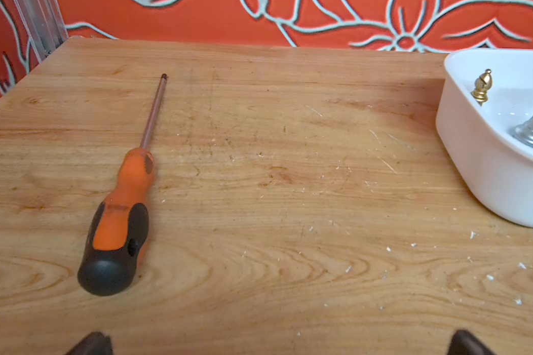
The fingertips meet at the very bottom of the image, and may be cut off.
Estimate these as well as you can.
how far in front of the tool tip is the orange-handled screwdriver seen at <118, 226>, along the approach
0.095 meters or so.
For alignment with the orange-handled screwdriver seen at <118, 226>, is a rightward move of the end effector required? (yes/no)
no
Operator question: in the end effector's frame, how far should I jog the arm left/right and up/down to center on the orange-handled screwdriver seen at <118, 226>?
The gripper should go 0.091 meters left and 0.035 meters down.
